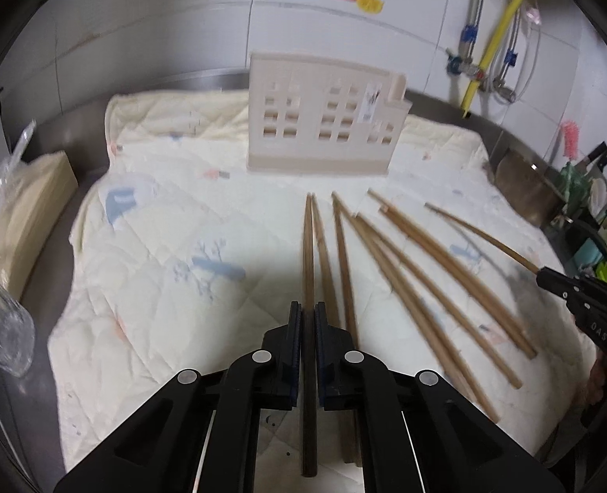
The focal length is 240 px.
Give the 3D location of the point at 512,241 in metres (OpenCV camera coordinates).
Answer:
(0.315, -0.008, 0.263)

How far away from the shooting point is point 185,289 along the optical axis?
165mm

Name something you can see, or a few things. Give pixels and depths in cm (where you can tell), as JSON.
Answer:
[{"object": "beige utensil holder", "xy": [322, 120], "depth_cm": 23.7}, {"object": "beige box", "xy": [28, 214]}, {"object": "pale quilted cloth", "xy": [157, 246], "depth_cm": 18.7}, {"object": "wooden chopstick", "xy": [307, 246], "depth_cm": 20.7}]

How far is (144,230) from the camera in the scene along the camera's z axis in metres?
0.20

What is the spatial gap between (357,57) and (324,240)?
31.9cm

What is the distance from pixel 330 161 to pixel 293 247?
13.3 cm

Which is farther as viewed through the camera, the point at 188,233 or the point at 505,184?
the point at 505,184

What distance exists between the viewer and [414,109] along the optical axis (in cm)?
36.0

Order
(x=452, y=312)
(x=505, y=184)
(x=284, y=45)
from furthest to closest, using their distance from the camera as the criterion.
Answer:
1. (x=505, y=184)
2. (x=284, y=45)
3. (x=452, y=312)

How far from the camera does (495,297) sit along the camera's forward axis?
0.609 ft

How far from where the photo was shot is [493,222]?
28.6 cm

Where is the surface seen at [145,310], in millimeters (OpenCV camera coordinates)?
(-117, 47, 147)

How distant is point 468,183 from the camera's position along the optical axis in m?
0.36

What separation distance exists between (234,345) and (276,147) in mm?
211

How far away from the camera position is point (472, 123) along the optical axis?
0.40 meters

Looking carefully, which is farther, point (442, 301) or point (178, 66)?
point (178, 66)

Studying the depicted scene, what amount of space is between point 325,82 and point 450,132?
1.176 ft

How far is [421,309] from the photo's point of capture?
174mm
